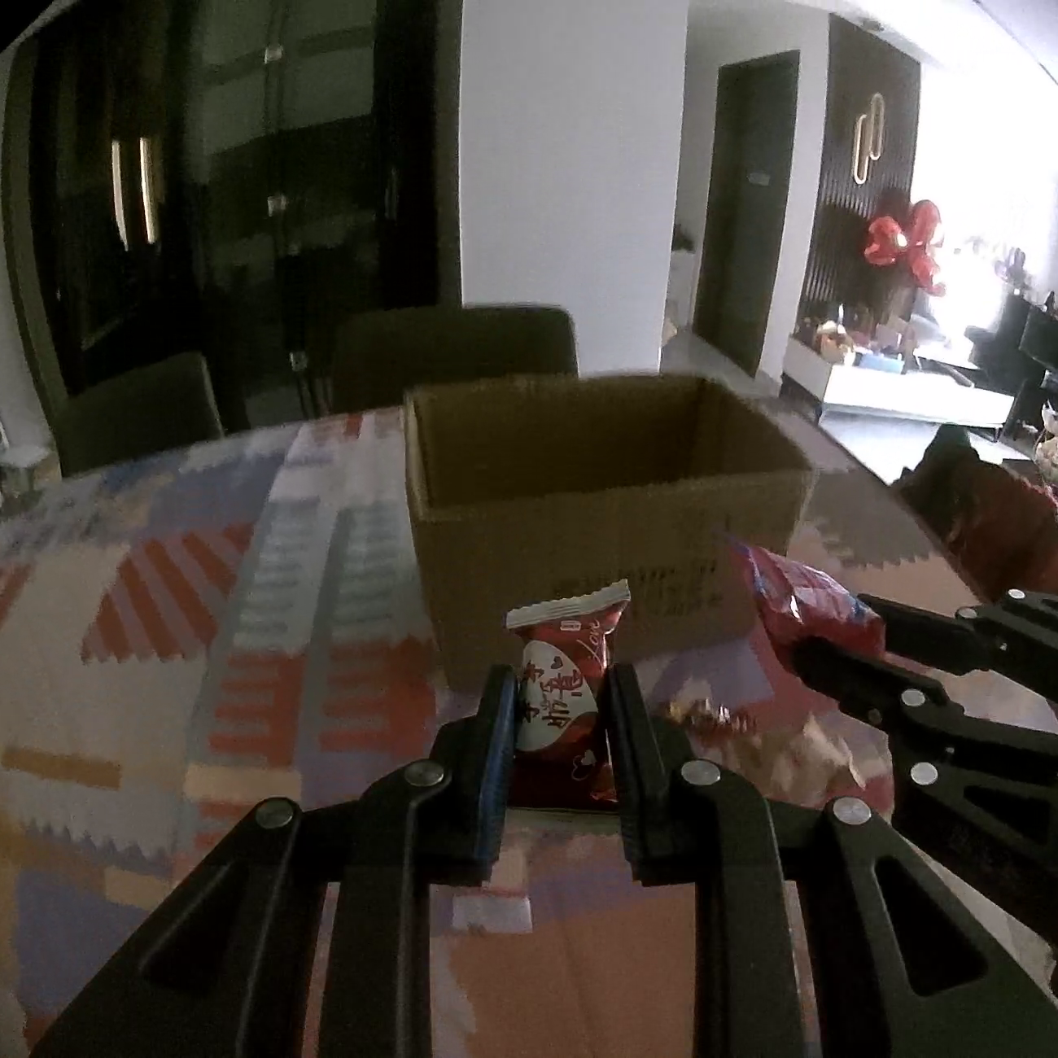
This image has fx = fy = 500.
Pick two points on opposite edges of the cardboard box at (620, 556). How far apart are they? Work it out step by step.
Real span ≈ 20.3 cm
Edge pixels: (596, 378), (634, 658)
Apparent span = √((634 - 596)² + (658 - 378)²) = 283 px
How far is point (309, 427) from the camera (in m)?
0.604
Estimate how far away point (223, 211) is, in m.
0.927
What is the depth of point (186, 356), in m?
0.600
